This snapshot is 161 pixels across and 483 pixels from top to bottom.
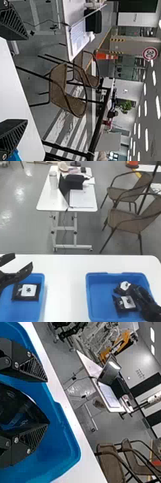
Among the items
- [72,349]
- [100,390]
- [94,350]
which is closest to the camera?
[100,390]

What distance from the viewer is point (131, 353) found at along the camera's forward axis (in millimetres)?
7926

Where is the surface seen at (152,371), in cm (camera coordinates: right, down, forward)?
(402.5, -176.0, 782.3)

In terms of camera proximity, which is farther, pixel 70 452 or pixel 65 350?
pixel 65 350

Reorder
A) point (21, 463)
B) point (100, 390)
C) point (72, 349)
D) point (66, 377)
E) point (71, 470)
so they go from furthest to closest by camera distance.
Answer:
1. point (72, 349)
2. point (66, 377)
3. point (100, 390)
4. point (71, 470)
5. point (21, 463)

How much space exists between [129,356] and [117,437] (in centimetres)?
619.0

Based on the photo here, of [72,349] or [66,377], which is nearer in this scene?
[66,377]

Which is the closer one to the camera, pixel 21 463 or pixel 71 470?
pixel 21 463

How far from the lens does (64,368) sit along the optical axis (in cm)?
277.6

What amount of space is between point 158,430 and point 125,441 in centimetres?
811.0

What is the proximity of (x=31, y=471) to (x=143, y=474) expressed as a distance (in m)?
1.78

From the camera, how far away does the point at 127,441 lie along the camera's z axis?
6.043 ft

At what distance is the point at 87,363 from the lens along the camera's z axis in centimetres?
127.6

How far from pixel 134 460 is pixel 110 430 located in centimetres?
143.1

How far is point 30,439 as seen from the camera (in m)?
0.15

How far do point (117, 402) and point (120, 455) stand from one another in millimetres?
1694

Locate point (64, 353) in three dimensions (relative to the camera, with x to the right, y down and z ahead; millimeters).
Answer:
(-346, -1064, 3181)

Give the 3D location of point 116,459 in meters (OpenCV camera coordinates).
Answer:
(0.362, 0.578, 1.436)

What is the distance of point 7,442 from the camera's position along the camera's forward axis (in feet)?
0.41

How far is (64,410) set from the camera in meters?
0.46

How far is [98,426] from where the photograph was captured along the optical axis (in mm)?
2654

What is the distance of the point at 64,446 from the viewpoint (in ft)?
0.90

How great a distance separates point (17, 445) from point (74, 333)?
3552 millimetres
